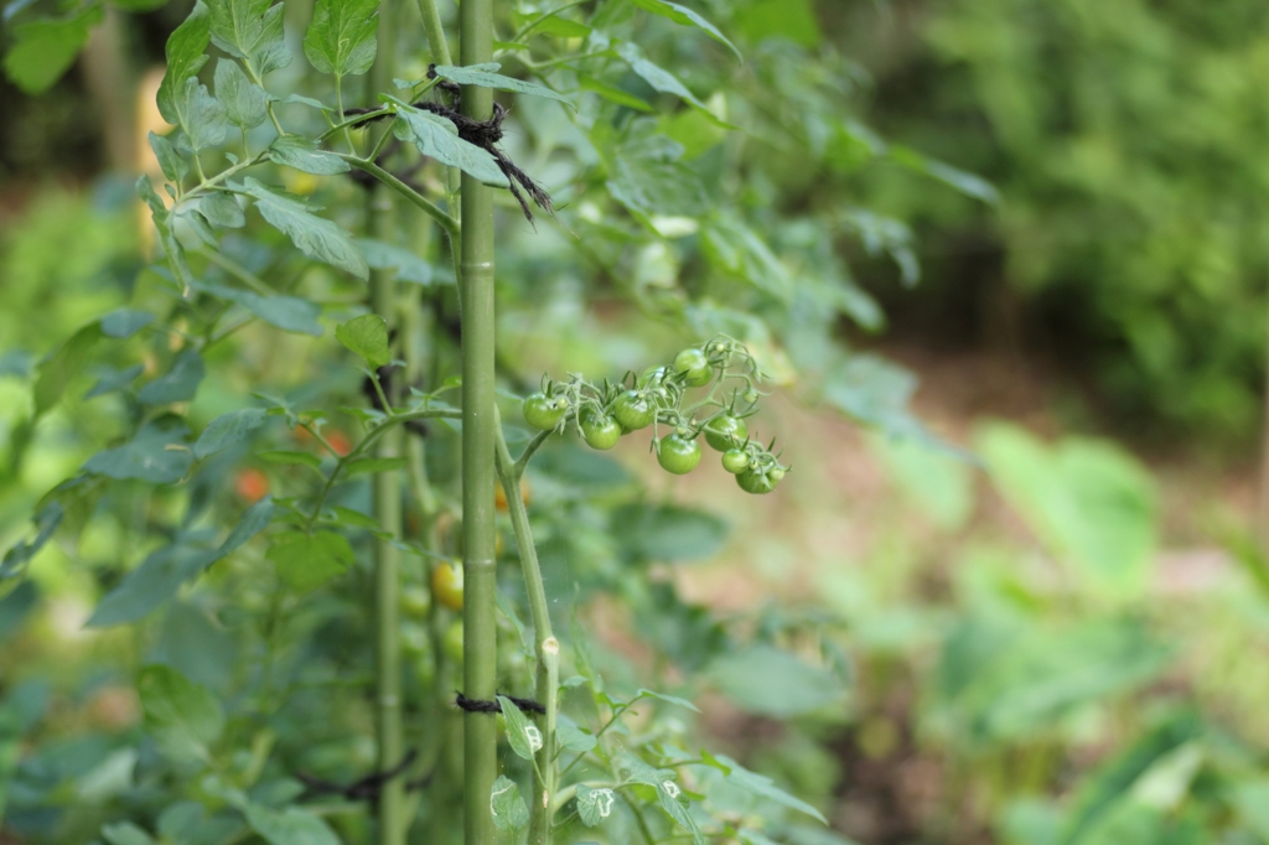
Tell me if the point at (233, 70) is beyond 140 cm from the camera.
Answer:
No.
Tell me if the tomato leaf @ (309, 229) is beyond 90 cm from the camera.
Answer:
No.
Tell me if the unripe tomato cluster @ (671, 413) is beyond 200 cm from the camera.
Answer:
No.
Tell me if the black plant tie @ (481, 141) is beyond 50 cm from the camera.
Answer:
Yes.
Tell me if the serrated green leaf @ (497, 82) is beyond 100 cm from the camera.
Answer:
No.
